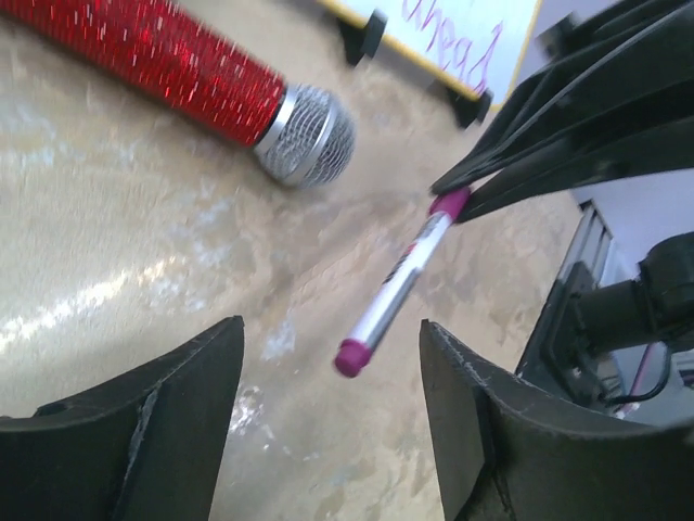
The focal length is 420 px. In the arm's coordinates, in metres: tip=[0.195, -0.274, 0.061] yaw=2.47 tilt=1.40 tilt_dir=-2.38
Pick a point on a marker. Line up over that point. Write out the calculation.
Marker: at (358, 347)
Where the gripper would land: (330, 333)
Error right in the image ≈ -0.004 m
Error up in the image ≈ -0.011 m
Image right, in the arm's axes = (cos(yaw), sin(yaw)) = (cos(2.47), sin(2.47)) = (-0.783, 0.622)
Image up, in the arm's axes = (-sin(yaw), cos(yaw)) = (-0.622, -0.783)
Move = error right · image right + error up · image up = -0.004 · (-0.783, 0.622) + (-0.011) · (-0.622, -0.783) = (0.010, 0.006) m
New position = tip + move = (0.195, -0.274) + (0.010, 0.006) = (0.205, -0.268) m
Distance to move = √(0.010² + 0.006²) = 0.012 m
Lined up before moving (within 0.02 m)? 0.012 < 0.02, so yes
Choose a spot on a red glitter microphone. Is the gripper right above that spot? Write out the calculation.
Red glitter microphone: at (148, 42)
Where the gripper would land: (330, 333)
Error right in the image ≈ -0.081 m
Error up in the image ≈ 0.108 m
Image right, in the arm's axes = (cos(yaw), sin(yaw)) = (cos(2.47), sin(2.47)) = (-0.783, 0.622)
Image up, in the arm's axes = (-sin(yaw), cos(yaw)) = (-0.622, -0.783)
Move = error right · image right + error up · image up = -0.081 · (-0.783, 0.622) + 0.108 · (-0.622, -0.783) = (-0.004, -0.135) m
New position = tip + move = (0.195, -0.274) + (-0.004, -0.135) = (0.191, -0.409) m
Distance to move = √((-0.004)² + (-0.135)²) = 0.135 m
Lined up (within 0.02 m)? 0.135 ≥ 0.02, so no
